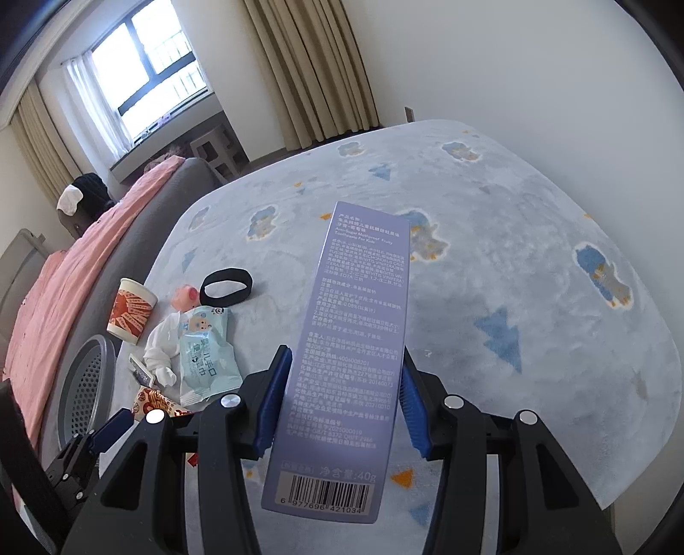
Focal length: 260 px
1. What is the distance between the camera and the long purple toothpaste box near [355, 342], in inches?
4.0 in
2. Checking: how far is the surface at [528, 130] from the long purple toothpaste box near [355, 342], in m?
0.608 m
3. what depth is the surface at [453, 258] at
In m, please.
0.236 m
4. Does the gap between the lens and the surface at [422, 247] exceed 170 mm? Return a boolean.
True
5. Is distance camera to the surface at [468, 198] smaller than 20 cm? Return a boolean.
False
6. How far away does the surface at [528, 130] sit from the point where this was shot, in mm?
387 mm
